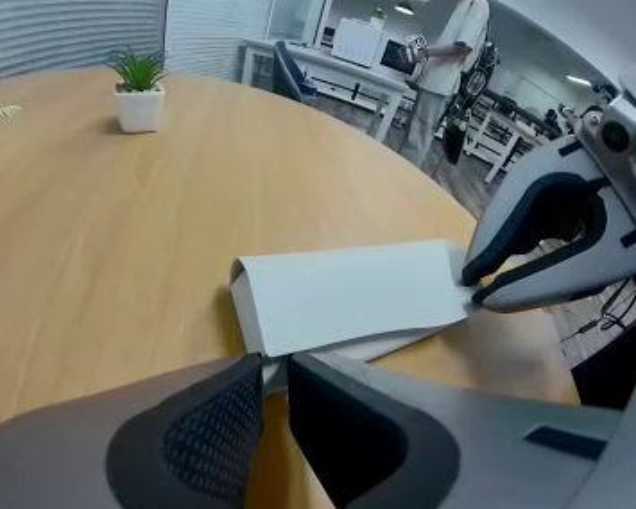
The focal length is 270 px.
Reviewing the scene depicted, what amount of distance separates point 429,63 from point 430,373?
1.94 m

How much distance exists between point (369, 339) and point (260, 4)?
6.401 ft

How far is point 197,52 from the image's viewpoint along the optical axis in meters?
0.90

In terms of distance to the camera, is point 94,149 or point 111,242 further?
point 94,149

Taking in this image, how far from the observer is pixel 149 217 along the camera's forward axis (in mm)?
165

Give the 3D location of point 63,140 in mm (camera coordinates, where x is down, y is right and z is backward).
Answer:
(-113, -258, -187)

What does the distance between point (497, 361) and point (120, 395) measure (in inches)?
8.89

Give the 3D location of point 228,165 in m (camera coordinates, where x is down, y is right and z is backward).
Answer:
(-0.085, -0.085, -0.239)

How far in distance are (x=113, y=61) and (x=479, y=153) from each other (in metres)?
4.54

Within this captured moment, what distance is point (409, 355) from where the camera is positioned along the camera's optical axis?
0.527 feet

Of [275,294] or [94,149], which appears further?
[94,149]

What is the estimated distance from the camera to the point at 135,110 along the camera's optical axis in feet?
0.70

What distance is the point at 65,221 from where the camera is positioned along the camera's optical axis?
0.442 ft

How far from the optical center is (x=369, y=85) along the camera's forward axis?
1422 millimetres

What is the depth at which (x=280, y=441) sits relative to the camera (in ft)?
0.36

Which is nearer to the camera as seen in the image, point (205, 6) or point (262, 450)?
point (262, 450)

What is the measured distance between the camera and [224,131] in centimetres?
29.0
